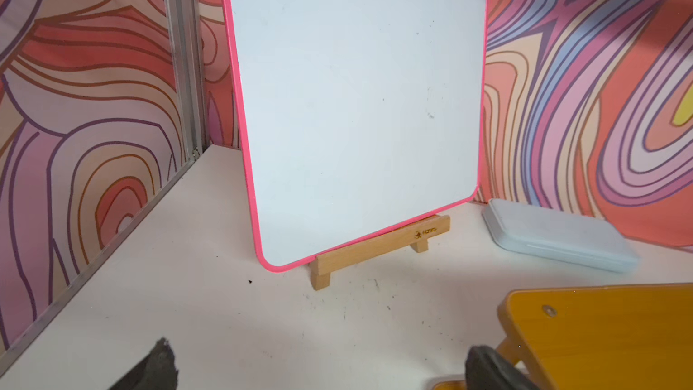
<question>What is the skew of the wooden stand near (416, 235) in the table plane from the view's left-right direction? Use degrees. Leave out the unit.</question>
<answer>28</answer>
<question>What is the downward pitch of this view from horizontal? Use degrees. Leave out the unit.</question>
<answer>37</answer>
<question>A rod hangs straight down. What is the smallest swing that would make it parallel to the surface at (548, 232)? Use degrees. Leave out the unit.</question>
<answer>89</answer>
